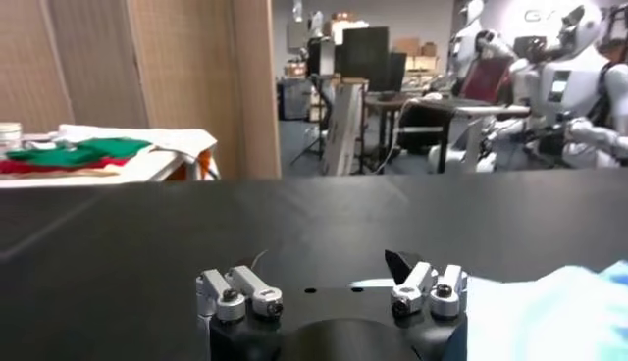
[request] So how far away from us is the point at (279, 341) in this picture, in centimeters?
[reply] 13.9 cm.
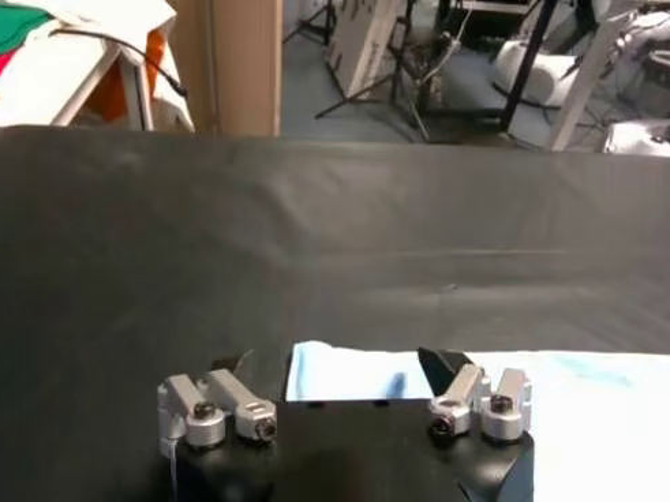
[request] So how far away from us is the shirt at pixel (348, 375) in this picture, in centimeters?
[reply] 23.4 cm.
